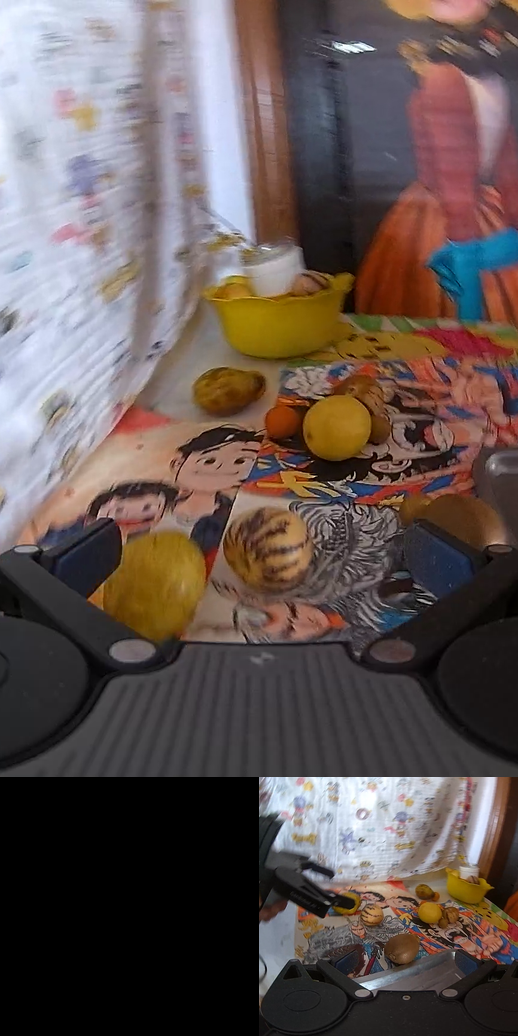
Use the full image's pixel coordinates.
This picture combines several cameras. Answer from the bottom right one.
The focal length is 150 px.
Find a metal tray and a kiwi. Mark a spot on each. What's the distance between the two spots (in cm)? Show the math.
Metal tray: at (415, 976), depth ≈ 24.1 cm
Kiwi: at (402, 949), depth ≈ 24.5 cm
Gap across the image ≈ 5.3 cm
Depth gap = 24.5 − 24.1 = 0.4 cm
Total distance = √(gap across the image² + depth gap²) = √(5.3² + 0.4²) = 5.3 cm
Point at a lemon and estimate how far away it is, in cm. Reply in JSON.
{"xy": [430, 912], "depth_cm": 37.5}
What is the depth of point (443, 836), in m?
0.52
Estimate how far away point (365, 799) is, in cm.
30.0
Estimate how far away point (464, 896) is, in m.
0.55
